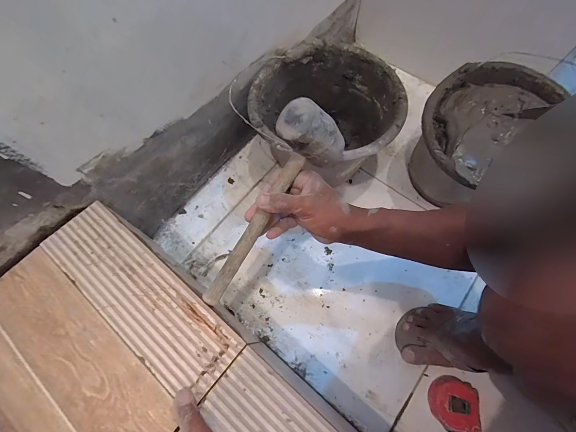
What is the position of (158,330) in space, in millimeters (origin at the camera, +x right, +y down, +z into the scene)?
(-172, 152, 375)

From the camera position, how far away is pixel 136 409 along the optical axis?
1.116 feet

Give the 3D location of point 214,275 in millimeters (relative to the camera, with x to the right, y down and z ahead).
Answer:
(-156, 126, 598)

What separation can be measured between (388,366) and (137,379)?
0.42m

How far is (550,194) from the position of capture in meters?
0.43

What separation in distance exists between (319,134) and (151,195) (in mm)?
374

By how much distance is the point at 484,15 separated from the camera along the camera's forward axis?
70.9cm

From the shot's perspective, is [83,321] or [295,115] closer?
[295,115]

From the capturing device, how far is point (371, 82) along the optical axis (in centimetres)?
58.6

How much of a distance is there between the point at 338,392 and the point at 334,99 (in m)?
0.61

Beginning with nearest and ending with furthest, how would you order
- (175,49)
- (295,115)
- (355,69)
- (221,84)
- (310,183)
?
(295,115) → (310,183) → (175,49) → (221,84) → (355,69)

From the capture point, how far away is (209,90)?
19.67 inches

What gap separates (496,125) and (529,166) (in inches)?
3.43

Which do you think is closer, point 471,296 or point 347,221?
point 347,221

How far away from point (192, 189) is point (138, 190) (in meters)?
0.14

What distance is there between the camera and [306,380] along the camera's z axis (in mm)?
518

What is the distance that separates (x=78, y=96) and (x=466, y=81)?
0.63 m

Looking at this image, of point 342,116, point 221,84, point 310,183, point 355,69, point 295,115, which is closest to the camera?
point 295,115

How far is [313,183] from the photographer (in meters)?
0.36

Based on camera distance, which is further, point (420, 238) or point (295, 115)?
point (420, 238)

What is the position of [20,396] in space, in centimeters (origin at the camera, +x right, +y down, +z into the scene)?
(-33.0, 22.2, 34.8)

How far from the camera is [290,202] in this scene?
0.34 meters

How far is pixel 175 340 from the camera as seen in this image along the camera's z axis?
1.213 ft
